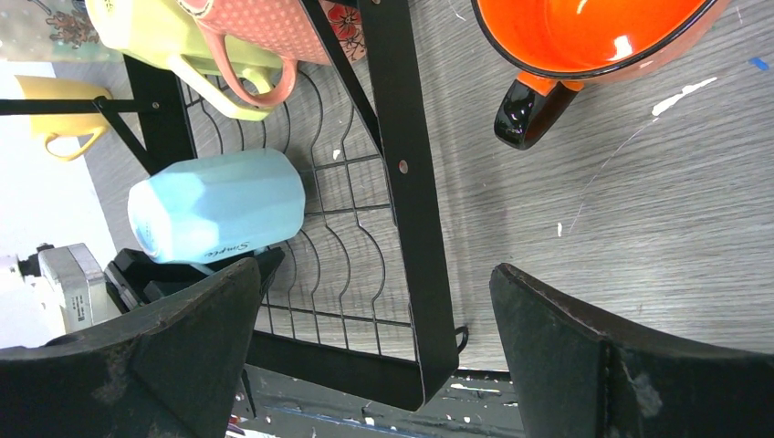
With the black handle as the reference, the dish rack at pixel (356,333) lies to the left in the picture.
For the orange mug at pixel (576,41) versus the black handle in the camera frame, the vertical direction is up.
Pushing the dish rack at pixel (356,333) to the black handle moves it, in depth from the camera, closer
Considering only the image's vertical axis, the way the dish rack at pixel (356,333) lies from the orange mug is down.
In image terms, to be aligned with the gripper, the orange mug must travel to the left.
